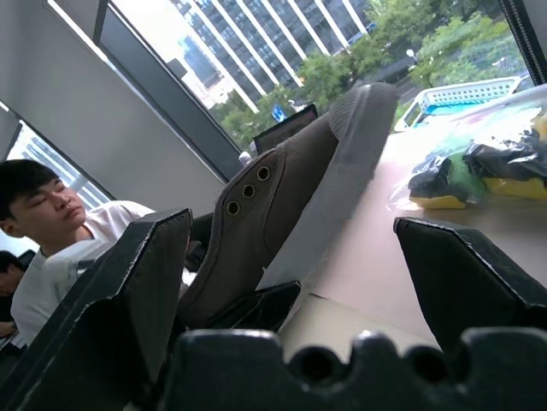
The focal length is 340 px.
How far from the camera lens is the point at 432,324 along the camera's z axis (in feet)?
0.281

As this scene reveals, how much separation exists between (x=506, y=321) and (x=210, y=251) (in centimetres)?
13.9

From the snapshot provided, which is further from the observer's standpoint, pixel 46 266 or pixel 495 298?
pixel 46 266

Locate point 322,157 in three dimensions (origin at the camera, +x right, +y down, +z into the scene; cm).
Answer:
(2.5, -2.3, 16.1)

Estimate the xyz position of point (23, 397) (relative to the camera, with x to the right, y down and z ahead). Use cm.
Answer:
(-3.5, 2.7, 4.7)

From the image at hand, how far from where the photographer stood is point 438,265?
81 millimetres

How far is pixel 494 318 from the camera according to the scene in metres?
0.064

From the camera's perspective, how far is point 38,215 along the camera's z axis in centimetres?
88.1

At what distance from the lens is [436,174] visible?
42.0cm

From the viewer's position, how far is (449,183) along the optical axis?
0.417 meters

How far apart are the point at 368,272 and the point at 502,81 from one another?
478 mm

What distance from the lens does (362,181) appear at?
0.153 m

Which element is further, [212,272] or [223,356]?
[212,272]

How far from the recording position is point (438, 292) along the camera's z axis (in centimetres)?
8.2

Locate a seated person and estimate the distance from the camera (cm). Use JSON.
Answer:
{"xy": [51, 249], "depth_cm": 90.8}

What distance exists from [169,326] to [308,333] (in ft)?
1.283

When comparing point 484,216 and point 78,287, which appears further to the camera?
point 484,216

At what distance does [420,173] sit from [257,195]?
337 mm
